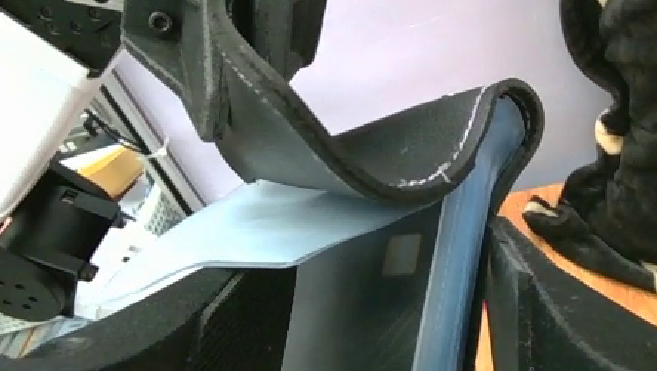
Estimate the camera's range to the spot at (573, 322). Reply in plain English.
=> Looking through the camera, the spot at (573, 322) is about 8.1 cm away.
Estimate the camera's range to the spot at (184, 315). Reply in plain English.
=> Looking through the camera, the spot at (184, 315) is about 9.1 cm away.
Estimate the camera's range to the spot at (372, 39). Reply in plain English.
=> Looking through the camera, the spot at (372, 39) is about 67.7 cm away.
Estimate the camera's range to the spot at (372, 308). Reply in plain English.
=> Looking through the camera, the spot at (372, 308) is about 13.4 cm away.
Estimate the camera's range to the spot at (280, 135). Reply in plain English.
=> Looking through the camera, the spot at (280, 135) is about 11.7 cm away.
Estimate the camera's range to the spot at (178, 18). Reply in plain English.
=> Looking through the camera, the spot at (178, 18) is about 19.1 cm away.
